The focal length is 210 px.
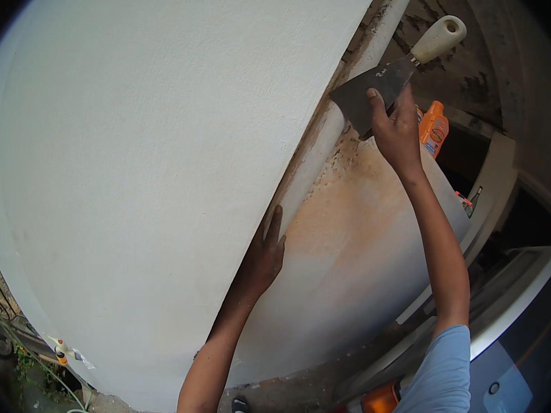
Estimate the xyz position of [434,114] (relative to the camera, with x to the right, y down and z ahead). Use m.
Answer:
(0.550, -0.329, 0.531)

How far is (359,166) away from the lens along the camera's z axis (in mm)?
379

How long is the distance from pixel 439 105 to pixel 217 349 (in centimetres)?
92.0

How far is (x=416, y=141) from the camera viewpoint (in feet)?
0.663

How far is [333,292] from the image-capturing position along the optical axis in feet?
2.085

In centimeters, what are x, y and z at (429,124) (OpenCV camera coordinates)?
(51.5, -28.3, 53.0)

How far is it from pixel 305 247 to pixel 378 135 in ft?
0.961

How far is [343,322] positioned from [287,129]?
1.035 meters

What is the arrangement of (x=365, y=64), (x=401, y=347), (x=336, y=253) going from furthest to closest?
(x=401, y=347), (x=336, y=253), (x=365, y=64)

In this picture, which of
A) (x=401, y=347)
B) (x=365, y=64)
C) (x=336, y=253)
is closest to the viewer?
(x=365, y=64)

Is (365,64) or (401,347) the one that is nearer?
(365,64)

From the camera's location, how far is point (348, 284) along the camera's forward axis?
25.63 inches

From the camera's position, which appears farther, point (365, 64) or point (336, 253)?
point (336, 253)

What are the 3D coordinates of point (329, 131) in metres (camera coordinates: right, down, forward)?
(0.074, -0.103, 0.271)

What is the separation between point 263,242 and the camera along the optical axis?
314mm

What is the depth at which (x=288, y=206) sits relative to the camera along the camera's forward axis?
1.009 feet

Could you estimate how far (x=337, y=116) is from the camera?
0.261m

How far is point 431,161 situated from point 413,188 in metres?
0.408

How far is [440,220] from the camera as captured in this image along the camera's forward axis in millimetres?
211

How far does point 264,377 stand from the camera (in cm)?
104.7

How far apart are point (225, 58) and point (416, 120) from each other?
0.686 ft

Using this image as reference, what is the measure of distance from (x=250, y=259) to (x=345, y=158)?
23.7 centimetres
